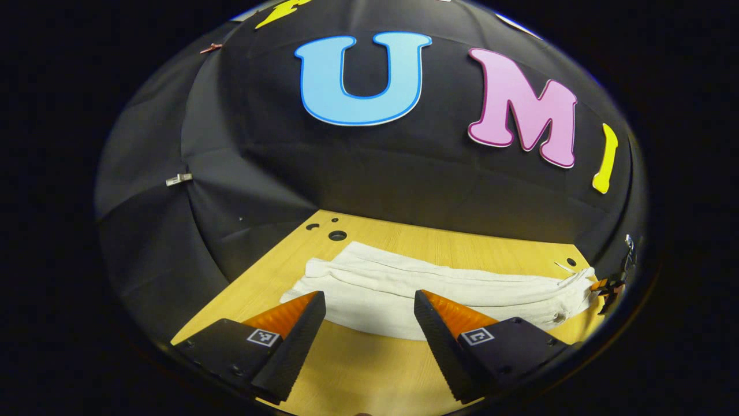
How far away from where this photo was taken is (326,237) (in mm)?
534

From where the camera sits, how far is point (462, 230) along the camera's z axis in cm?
54.1

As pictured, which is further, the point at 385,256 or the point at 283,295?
the point at 385,256

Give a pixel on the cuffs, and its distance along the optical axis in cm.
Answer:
[318, 268], 37.8 cm

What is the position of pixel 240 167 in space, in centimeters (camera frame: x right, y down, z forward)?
(-46.0, -17.8, 52.4)

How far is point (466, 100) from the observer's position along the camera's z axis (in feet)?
0.955

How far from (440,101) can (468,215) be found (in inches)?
14.32

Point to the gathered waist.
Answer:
(577,289)

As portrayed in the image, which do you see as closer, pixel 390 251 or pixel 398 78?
pixel 398 78

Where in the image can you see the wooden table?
(375, 370)

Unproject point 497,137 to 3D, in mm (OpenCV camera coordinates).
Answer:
(295, -194, 317)

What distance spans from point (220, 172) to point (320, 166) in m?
0.389

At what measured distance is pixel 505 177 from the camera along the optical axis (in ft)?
1.227

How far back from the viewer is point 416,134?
379 mm

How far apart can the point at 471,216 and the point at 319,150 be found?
0.490 m

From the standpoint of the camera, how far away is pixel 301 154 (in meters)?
0.493

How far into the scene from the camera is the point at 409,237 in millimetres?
545

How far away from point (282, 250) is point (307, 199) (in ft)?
0.824

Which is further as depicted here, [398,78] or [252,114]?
[252,114]

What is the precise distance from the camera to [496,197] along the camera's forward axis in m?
0.421
